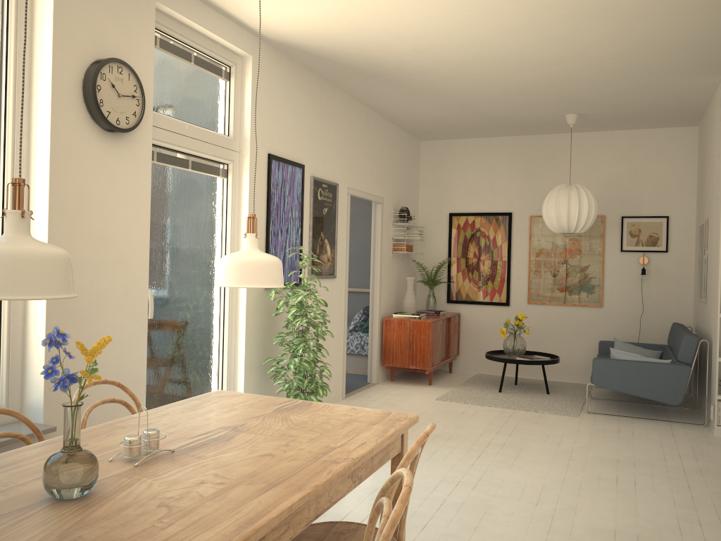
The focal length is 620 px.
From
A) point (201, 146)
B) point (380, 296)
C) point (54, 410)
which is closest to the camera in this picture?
point (54, 410)

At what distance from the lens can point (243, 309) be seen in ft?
14.5

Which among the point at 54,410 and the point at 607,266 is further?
the point at 607,266

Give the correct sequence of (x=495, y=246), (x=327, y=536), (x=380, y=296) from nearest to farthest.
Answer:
(x=327, y=536), (x=380, y=296), (x=495, y=246)

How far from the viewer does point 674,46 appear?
4.42m

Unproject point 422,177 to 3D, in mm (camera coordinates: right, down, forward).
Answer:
(799, -1137, 8005)

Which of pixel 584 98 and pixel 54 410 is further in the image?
pixel 584 98

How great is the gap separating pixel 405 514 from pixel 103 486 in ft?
3.18

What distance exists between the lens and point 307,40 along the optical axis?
4.48 m

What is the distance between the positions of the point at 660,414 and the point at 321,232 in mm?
3509

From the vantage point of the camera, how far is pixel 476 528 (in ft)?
10.2

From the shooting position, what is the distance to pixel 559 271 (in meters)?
7.34

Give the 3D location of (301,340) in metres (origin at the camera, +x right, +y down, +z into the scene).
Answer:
(-0.42, 0.52, 4.36)

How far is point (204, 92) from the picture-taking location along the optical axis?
410 centimetres

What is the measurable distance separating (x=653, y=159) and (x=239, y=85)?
15.9 feet

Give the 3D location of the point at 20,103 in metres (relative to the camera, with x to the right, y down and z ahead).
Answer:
(-1.57, -0.75, 2.89)

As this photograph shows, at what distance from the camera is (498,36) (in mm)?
4304

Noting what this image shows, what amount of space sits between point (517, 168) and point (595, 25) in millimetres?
3526

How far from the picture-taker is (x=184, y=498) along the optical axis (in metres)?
1.43

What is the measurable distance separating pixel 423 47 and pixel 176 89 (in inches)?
71.8

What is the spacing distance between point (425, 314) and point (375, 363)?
766mm

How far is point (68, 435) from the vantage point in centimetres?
142

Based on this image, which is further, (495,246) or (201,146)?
(495,246)
